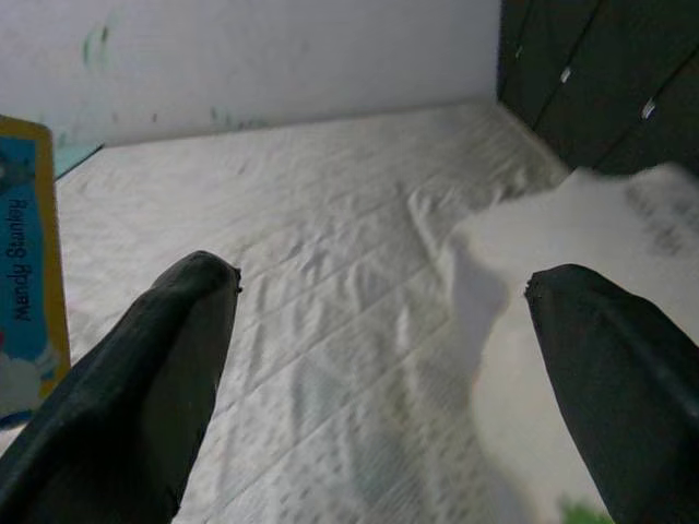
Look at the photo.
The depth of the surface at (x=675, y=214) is 17.7 in.
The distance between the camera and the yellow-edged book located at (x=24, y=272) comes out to 9.8 in.
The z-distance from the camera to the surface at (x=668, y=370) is 2.5 in.
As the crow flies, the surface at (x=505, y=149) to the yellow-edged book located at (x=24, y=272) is 37.9 in.
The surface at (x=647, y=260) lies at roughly 15.2 in from the camera.
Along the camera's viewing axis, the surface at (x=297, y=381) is 21.3 in out.
